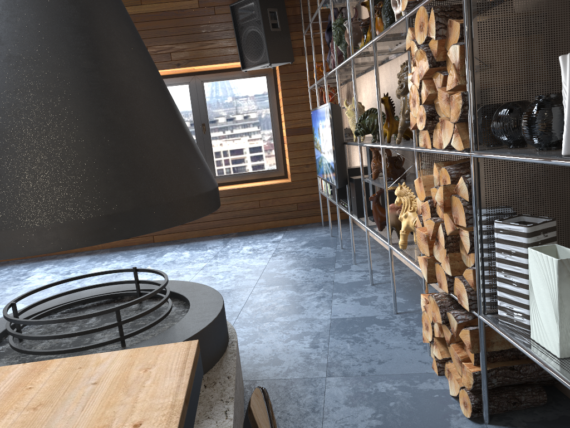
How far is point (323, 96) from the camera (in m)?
5.235
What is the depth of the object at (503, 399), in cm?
188.1
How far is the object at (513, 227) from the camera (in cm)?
177.8
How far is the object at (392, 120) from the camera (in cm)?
287.7
